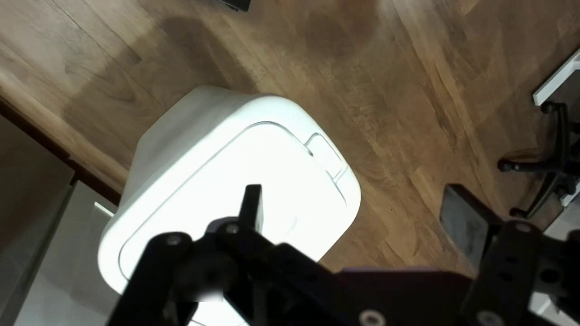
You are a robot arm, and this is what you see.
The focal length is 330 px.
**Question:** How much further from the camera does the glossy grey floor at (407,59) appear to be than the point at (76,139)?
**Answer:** glossy grey floor not found

**Question:** Say whether the point at (480,141) sits closer to the lens than the point at (247,117) does.
**Answer:** nope

